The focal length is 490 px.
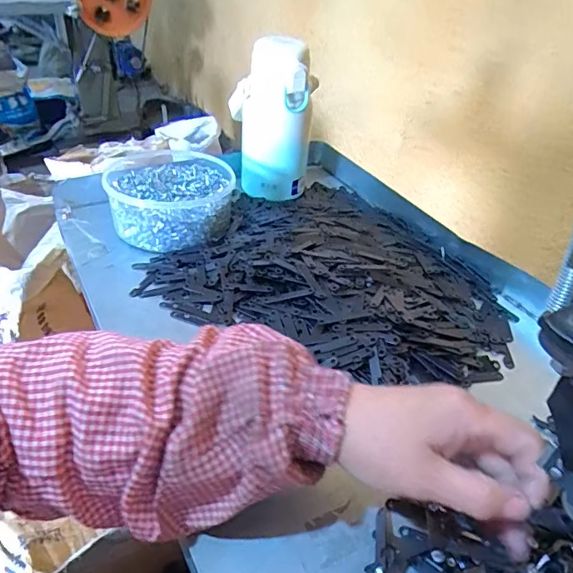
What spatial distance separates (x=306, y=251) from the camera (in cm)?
53.1

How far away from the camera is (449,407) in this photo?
0.26 metres

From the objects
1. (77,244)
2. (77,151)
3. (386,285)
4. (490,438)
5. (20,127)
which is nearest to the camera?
(490,438)

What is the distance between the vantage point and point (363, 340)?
1.411 feet

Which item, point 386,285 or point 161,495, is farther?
point 386,285

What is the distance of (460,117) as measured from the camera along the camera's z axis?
147.7 cm

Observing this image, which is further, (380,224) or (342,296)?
(380,224)

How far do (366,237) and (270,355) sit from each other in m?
0.33

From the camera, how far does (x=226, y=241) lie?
22.37 inches

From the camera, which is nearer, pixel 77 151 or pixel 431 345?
pixel 431 345

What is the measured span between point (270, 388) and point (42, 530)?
33.92 inches

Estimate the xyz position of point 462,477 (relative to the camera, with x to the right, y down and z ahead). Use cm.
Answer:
(9.1, 9.9, 25.3)

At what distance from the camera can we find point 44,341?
30.5 centimetres

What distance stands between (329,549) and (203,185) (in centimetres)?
43.5

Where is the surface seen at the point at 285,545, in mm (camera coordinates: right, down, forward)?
(-1, 164, 310)

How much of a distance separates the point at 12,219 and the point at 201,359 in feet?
3.72

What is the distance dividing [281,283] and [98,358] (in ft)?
0.76

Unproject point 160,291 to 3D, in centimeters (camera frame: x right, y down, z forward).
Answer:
(-13.1, 0.6, 50.6)

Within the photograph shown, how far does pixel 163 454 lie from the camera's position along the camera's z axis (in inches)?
10.60

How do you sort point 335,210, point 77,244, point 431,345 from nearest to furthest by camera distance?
1. point 431,345
2. point 77,244
3. point 335,210

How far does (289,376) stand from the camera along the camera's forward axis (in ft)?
0.92

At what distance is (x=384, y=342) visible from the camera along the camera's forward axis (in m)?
0.43

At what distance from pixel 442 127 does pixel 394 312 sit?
128.8 cm
